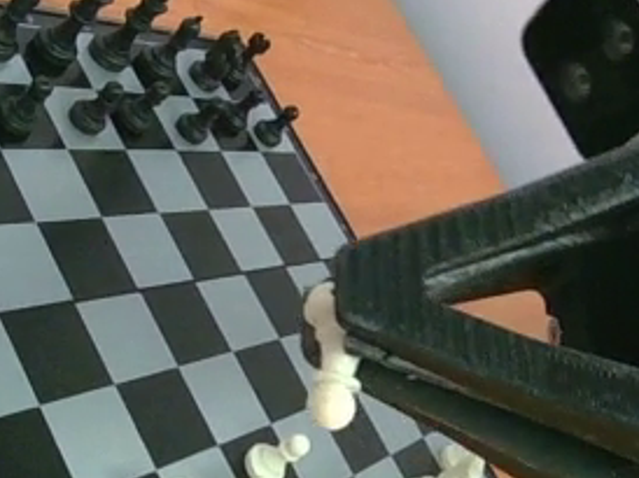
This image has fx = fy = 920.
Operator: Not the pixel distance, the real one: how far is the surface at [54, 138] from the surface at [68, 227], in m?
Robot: 0.042 m
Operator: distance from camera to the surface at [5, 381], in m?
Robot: 0.271 m
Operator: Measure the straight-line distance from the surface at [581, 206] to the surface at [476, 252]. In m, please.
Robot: 0.021 m
